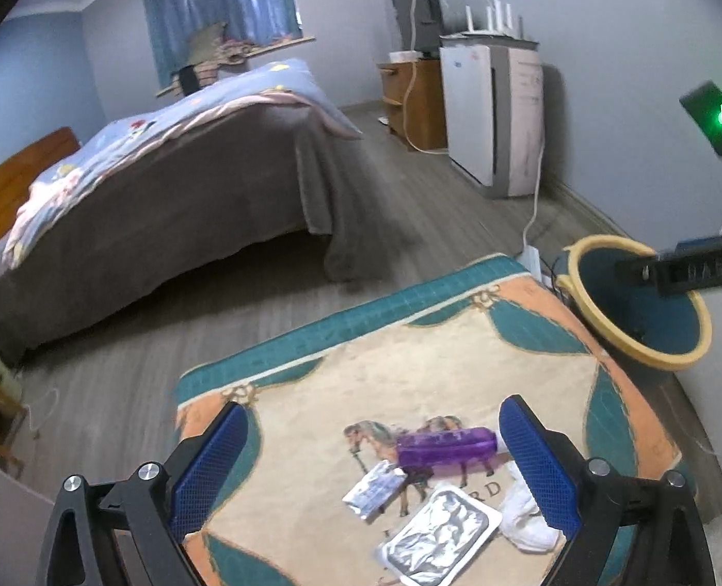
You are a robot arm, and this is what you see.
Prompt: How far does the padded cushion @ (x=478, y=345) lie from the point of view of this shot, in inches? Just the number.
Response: 13.5

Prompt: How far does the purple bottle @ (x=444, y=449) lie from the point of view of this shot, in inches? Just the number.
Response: 9.5

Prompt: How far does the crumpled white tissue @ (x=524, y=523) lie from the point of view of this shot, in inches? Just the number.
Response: 7.5

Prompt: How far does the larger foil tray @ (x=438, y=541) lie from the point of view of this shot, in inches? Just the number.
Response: 7.6

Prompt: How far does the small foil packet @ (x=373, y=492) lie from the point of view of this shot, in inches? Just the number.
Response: 9.5

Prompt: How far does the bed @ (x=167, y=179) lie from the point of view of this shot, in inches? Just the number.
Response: 26.1

